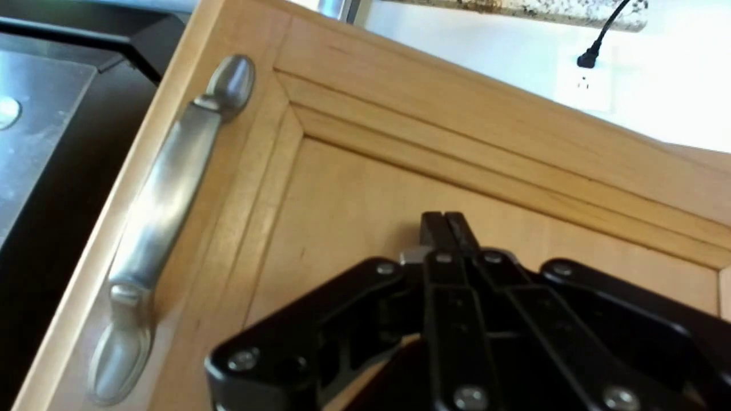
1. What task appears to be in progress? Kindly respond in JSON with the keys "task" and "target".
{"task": "possibly opening or closing a cabinet", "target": "wooden cabinet door"}
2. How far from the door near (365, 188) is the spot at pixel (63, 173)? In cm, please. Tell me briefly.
approx 13.7 centimetres
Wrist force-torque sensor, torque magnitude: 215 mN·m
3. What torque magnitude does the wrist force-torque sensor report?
215 mN·m
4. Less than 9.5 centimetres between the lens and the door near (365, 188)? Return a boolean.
false
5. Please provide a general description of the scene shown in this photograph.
A light wooden cabinet door with a curved metal handle fills most of the view, and a black mechanical gripper reaches in from the lower edge. A dark appliance-like surface with a metallic panel is visible on the left. At the upper right, a black plug and cord can be seen near an outlet on a white wall, beside a speckled stone-like surface.
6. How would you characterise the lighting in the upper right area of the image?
Very bright and overexposed
